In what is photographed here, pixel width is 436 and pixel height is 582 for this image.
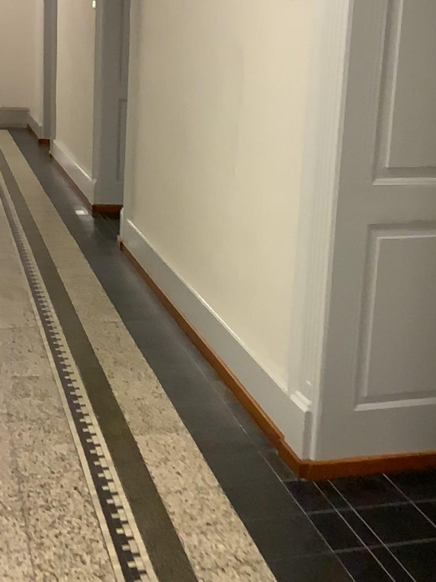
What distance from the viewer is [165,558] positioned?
243 centimetres

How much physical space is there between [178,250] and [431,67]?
2.12 m

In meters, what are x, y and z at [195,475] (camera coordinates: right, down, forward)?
(-0.07, 0.58, 2.86)

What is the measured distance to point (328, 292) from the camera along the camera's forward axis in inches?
107

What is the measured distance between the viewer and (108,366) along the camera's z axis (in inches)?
145

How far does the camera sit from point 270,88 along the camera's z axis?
3.18 metres

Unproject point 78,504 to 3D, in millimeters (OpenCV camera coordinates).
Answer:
(-410, 625, 2671)

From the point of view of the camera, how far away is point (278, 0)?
304cm

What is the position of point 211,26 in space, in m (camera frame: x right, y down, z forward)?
(-0.03, -1.17, 3.82)

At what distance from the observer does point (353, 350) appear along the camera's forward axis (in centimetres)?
281

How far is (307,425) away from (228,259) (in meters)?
1.00

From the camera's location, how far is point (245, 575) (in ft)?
7.78

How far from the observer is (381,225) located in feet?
8.90

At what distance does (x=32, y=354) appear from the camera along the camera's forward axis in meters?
3.79
